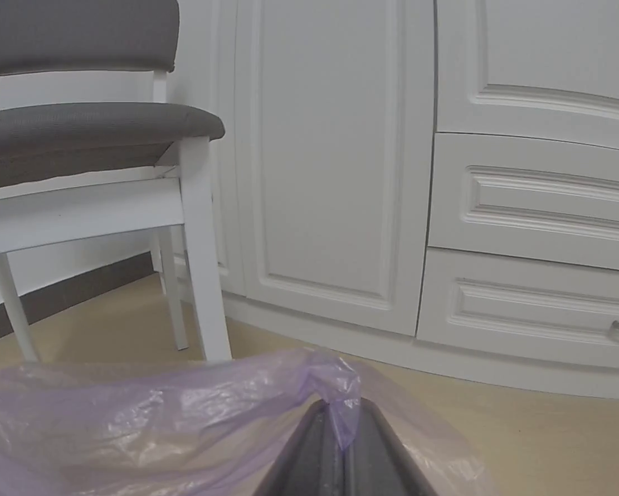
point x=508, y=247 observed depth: 15 in
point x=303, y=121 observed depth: 20 in
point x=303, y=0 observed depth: 17 in
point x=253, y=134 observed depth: 22 in
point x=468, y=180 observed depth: 15 in
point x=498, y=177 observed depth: 14 in
